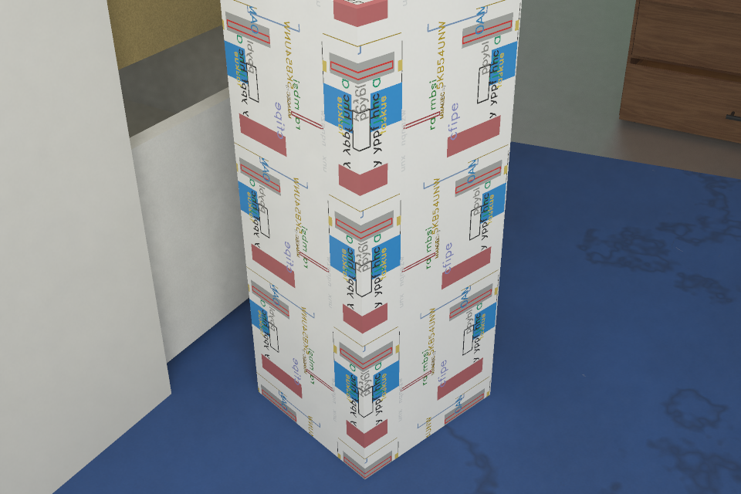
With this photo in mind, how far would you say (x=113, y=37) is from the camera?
1.059ft

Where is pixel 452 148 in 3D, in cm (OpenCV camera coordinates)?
(2.8, -3.3, 30.5)

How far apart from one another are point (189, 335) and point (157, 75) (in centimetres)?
26.9

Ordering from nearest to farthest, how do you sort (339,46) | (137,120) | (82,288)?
(339,46)
(82,288)
(137,120)

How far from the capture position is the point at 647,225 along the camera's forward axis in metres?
0.51

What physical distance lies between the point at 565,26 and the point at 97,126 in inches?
112.67

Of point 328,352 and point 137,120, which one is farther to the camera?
point 137,120

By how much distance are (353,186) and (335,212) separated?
17 millimetres

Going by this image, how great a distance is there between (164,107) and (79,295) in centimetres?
32.5

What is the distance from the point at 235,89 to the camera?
12.40 inches

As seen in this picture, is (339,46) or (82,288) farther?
(82,288)

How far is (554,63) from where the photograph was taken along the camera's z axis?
8.877 ft

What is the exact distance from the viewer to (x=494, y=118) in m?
0.31

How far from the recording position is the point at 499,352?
416mm

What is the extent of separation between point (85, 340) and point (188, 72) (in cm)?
30.5

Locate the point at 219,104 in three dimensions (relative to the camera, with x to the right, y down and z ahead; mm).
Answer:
(-64, -60, 384)

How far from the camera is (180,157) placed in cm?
37.2

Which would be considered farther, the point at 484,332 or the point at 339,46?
the point at 484,332

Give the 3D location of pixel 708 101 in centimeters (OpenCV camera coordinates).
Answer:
(82.3, -35.4, 220.0)

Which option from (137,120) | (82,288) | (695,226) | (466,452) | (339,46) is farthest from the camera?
(137,120)

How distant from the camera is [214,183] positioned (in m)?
0.40

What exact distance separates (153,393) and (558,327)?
0.19m

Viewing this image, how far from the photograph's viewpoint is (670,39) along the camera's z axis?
2.21 meters
